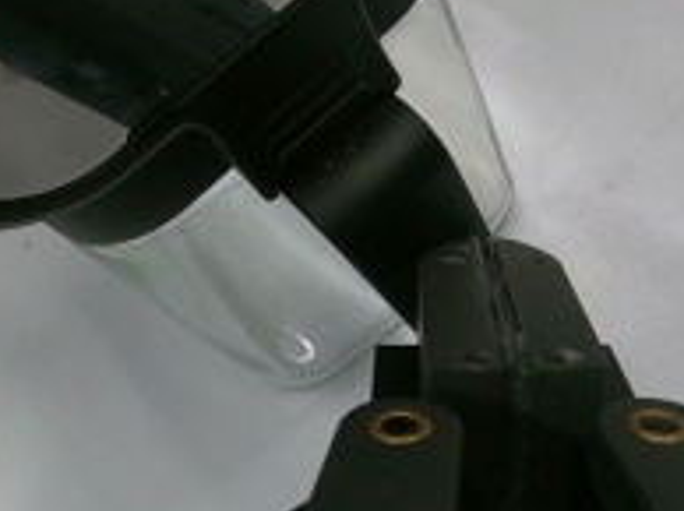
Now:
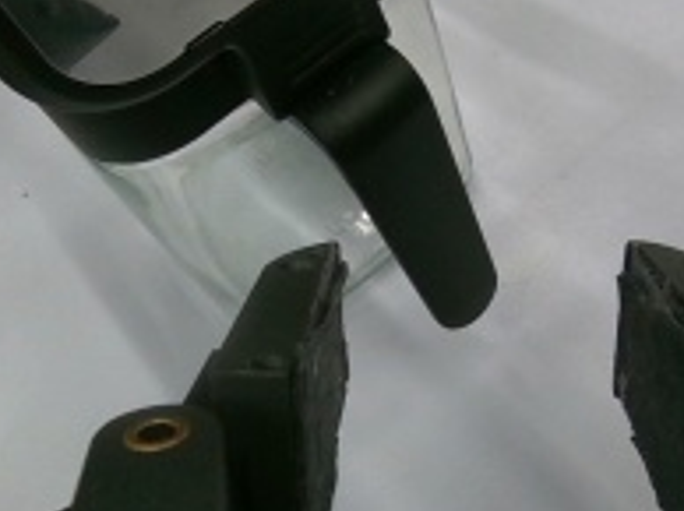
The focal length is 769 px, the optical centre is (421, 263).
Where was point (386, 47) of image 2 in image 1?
[394, 101]
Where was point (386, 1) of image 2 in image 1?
[392, 36]
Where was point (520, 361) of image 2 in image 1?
hidden
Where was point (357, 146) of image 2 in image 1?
[368, 223]
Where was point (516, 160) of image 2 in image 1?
[555, 172]
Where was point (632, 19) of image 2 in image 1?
out of view
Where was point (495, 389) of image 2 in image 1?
hidden
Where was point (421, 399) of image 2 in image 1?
hidden
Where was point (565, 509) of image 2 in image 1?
out of view
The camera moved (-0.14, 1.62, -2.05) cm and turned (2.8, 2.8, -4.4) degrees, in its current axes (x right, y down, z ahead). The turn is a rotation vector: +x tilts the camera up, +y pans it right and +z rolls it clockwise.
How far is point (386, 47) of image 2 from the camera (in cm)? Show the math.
Match in image 1: (394, 101)
Lens distortion: small
With the camera's turn undone = (394, 101) rotated by (-2.8, -2.8, 4.4) degrees = (368, 136)
Disparity in y = 136 − 47 = 89 px
Pixels from centre = 136 − 263 = -127 px
Depth = (focal length × move down − pixels from centre × move ahead) / disparity = (769 × 1.62 − (-127) × (-2.05)) / 89 = (1245.78 − 260.35) / 89 = 985.43 / 89 = 11.1 cm
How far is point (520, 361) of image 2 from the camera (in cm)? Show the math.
Match in image 1: hidden, so can't triangulate
Depth by eye ≈ 16.5 cm
